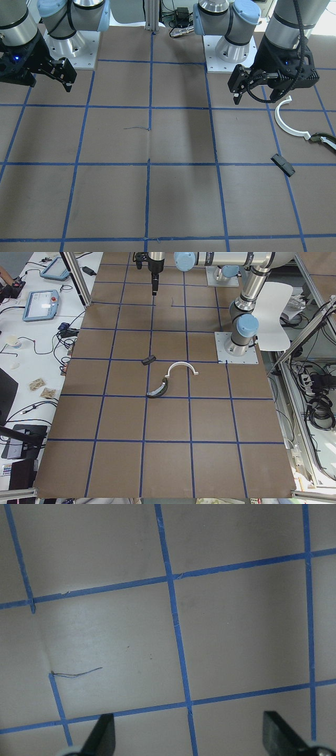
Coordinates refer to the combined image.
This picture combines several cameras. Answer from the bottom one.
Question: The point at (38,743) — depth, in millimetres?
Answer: roughly 489 mm

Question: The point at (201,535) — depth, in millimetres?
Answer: roughly 407 mm

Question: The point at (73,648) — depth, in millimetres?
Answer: roughly 447 mm

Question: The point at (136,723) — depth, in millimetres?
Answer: roughly 480 mm

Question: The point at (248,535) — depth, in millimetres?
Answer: roughly 408 mm

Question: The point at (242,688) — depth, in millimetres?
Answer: roughly 467 mm

